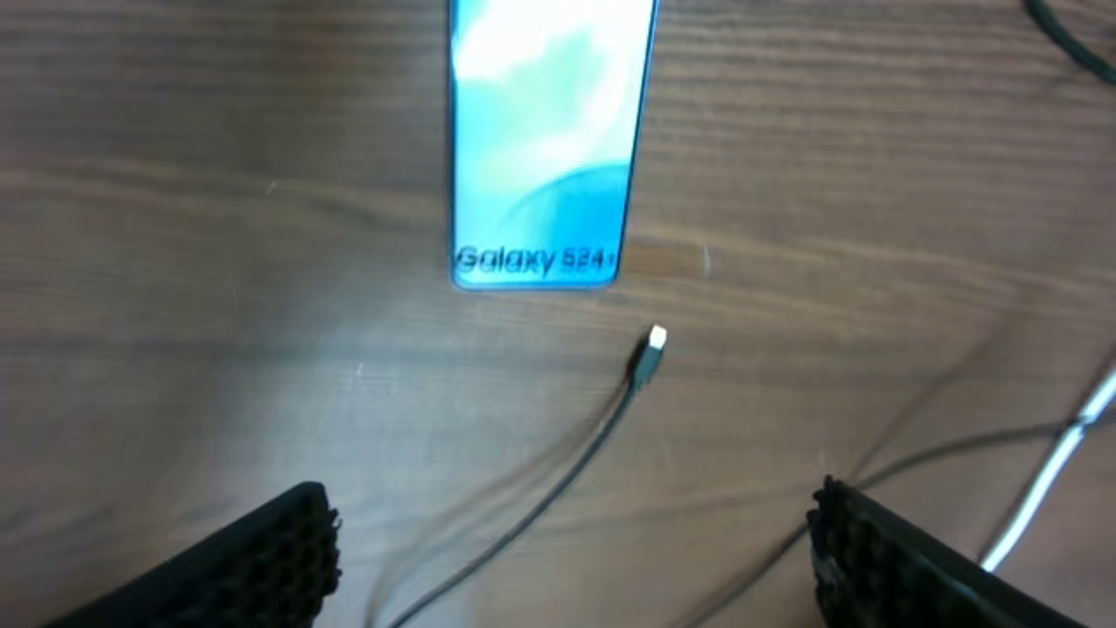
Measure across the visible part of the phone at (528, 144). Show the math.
Real size ≈ 7.4 cm
Edges: (452, 144), (637, 144)
Size in the image = 637 - 452 = 185 px
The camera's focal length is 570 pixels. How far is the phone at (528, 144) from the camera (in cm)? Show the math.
Distance = focal length × real size / size in the image = 570 × 7.4 / 185 = 22.8 cm
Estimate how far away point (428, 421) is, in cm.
28.3
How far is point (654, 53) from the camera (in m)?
0.23
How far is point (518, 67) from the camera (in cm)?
20.9
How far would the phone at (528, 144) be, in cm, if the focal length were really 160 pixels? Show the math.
Distance = focal length × real size / size in the image = 160 × 7.4 / 185 = 6.4 cm
